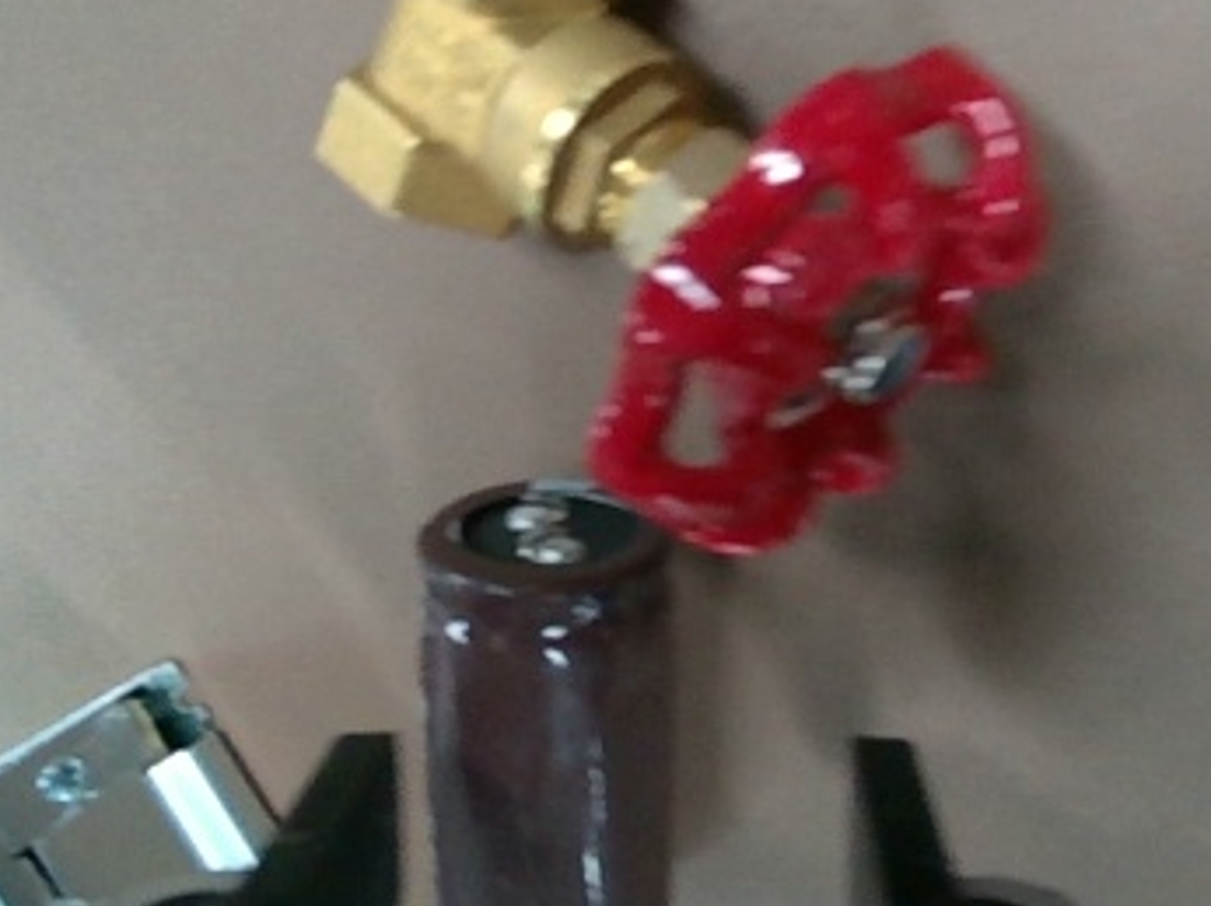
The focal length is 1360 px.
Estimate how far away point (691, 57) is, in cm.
15.2
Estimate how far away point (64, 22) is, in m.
0.187
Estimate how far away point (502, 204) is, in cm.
14.5
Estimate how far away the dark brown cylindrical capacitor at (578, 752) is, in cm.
15.8
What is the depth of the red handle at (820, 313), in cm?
11.5
